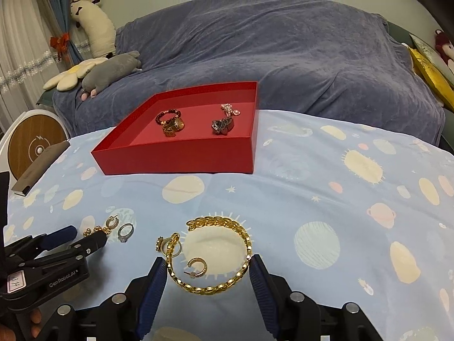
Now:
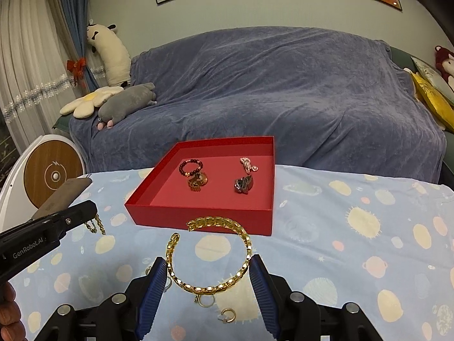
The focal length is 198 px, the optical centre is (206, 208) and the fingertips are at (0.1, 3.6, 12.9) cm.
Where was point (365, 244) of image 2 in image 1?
[367, 189]
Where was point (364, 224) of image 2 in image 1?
[364, 168]
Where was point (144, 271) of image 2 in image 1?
[106, 221]
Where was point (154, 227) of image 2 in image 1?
[122, 174]
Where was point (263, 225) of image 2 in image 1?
[243, 162]
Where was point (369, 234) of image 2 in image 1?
[371, 178]
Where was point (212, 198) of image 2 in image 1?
[187, 138]
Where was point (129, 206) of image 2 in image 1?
[97, 152]
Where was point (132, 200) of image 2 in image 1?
[100, 147]
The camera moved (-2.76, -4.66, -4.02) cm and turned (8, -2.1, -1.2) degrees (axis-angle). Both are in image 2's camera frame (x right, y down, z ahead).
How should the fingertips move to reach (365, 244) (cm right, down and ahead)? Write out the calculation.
In image 1: (367, 189)
Lens distortion: too large to triangulate
Estimated depth ≈ 21.2 cm
Right of the camera ≈ 22.7 cm
Down from the camera ≈ 5.2 cm
Offset = (right, down, depth) − fingertips = (22.7, 5.2, 21.2) − (0.1, 3.6, 12.9) = (22.6, 1.6, 8.3) cm
Between the fingers? no
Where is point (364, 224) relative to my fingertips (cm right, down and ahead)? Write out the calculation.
In image 1: (364, 168)
Lens distortion: too large to triangulate
Estimated depth ≈ 23.5 cm
Right of the camera ≈ 24.7 cm
Down from the camera ≈ 2.5 cm
Offset = (right, down, depth) − fingertips = (24.7, 2.5, 23.5) − (0.1, 3.6, 12.9) = (24.6, -1.1, 10.6) cm
Between the fingers? no
